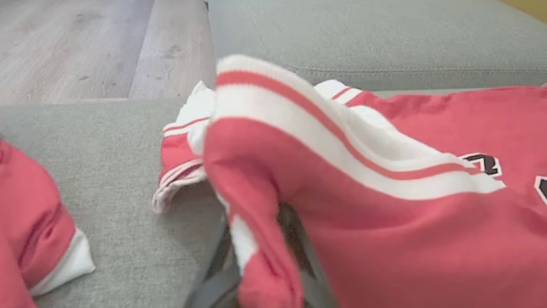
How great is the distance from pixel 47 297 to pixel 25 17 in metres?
1.94

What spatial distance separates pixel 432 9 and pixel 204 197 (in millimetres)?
594

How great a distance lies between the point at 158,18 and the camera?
1813 mm

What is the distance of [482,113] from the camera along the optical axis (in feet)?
1.11

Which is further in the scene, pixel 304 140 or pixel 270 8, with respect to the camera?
pixel 270 8

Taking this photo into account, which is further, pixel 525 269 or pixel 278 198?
pixel 525 269

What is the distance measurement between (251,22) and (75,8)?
1510 millimetres

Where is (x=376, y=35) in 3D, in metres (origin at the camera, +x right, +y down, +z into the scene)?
(0.141, -0.163, 0.588)

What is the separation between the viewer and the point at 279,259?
7.8 cm

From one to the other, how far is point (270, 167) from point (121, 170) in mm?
176

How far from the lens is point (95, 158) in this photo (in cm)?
25.7

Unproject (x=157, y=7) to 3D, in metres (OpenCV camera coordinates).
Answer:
(-0.538, -0.679, 1.950)

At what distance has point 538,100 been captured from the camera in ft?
1.21

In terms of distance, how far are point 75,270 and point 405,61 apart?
0.49 meters

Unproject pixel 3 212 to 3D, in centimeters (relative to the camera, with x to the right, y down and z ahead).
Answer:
(-11.5, 2.5, 17.0)

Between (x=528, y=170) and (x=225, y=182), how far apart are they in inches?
9.53

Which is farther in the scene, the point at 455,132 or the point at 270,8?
the point at 270,8

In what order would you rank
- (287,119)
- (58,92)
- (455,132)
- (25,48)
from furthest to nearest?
(25,48) → (58,92) → (455,132) → (287,119)

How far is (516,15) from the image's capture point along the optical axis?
74.4 cm

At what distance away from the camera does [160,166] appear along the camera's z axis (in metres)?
0.25

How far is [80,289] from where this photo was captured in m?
0.17

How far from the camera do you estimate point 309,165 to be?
0.10 m

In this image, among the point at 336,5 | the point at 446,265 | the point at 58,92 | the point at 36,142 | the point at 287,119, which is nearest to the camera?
the point at 287,119
